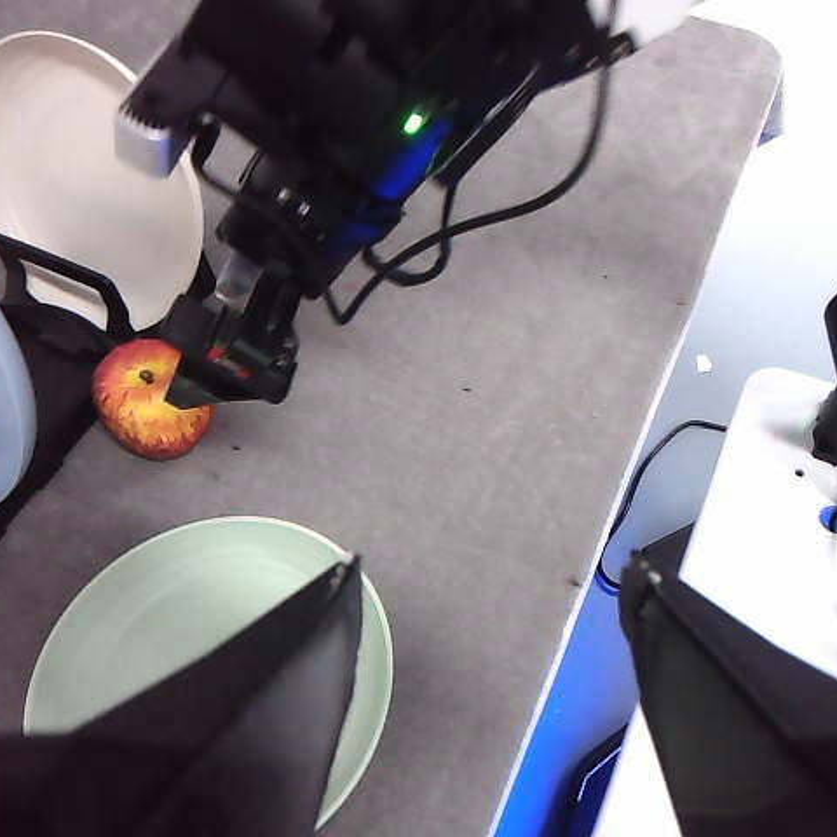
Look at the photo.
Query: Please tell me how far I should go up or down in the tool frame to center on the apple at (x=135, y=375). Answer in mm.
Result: down by 79 millimetres
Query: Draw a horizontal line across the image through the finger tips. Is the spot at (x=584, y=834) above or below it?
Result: below
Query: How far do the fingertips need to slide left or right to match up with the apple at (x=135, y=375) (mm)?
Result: left by 228 millimetres
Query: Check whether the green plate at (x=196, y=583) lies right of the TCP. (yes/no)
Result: no
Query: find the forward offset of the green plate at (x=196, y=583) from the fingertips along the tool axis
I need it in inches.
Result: 12.7 inches
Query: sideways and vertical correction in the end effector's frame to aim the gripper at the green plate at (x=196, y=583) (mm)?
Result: left by 186 millimetres, then down by 197 millimetres
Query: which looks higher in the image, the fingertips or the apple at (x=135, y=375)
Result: the apple at (x=135, y=375)
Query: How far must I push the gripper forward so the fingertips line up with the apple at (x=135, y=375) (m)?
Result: 0.375 metres
